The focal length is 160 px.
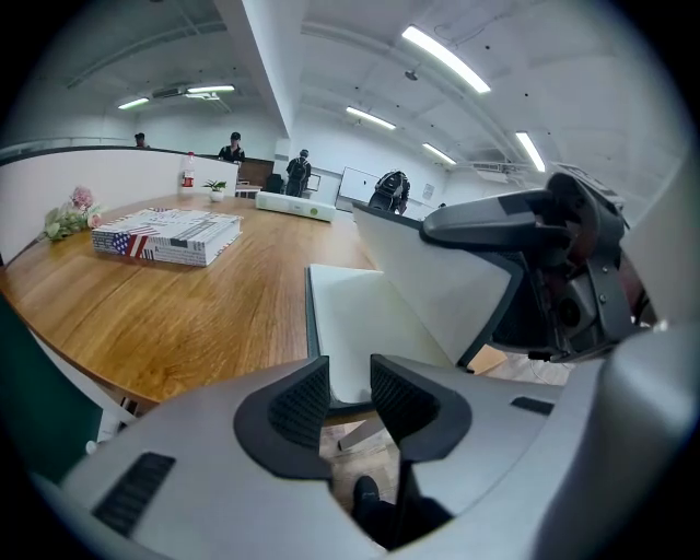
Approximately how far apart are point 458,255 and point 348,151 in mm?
5310

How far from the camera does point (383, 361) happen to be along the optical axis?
3.84 inches

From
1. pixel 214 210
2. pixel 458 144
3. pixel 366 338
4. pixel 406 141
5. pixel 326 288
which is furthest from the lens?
pixel 406 141

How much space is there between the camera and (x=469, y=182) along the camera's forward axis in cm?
412.0

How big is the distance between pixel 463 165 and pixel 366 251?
5.820 m

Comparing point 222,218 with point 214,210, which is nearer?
point 222,218

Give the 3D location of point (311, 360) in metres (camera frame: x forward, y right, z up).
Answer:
(0.099, -0.024, -0.055)

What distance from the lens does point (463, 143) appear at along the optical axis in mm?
3225

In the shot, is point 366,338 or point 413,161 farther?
point 413,161

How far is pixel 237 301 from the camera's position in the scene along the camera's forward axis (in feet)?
0.495

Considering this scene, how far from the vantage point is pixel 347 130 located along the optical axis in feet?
12.315

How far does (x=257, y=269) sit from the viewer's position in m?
0.213

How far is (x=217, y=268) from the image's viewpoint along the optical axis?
0.607 ft

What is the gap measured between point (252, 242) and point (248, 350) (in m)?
0.240

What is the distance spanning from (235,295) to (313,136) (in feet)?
17.314

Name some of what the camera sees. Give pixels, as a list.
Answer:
- raised cover (436,280)

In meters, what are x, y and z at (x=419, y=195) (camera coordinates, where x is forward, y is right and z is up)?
(4.993, 2.409, 2.726)

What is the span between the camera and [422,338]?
0.169 meters
